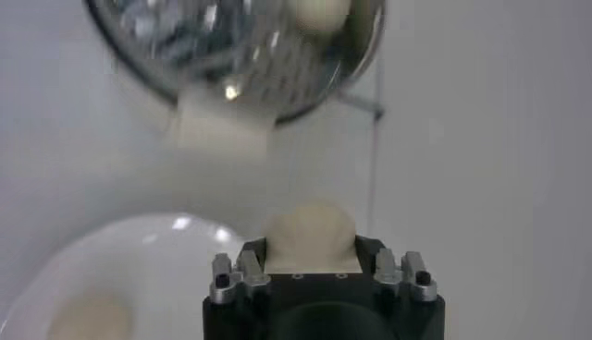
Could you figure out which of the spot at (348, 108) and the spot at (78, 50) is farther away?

spot at (348, 108)

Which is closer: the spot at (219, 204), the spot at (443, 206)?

spot at (219, 204)

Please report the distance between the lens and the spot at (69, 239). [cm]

37.5

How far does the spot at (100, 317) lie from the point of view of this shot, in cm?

37.5

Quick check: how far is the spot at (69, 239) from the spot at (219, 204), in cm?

18.8

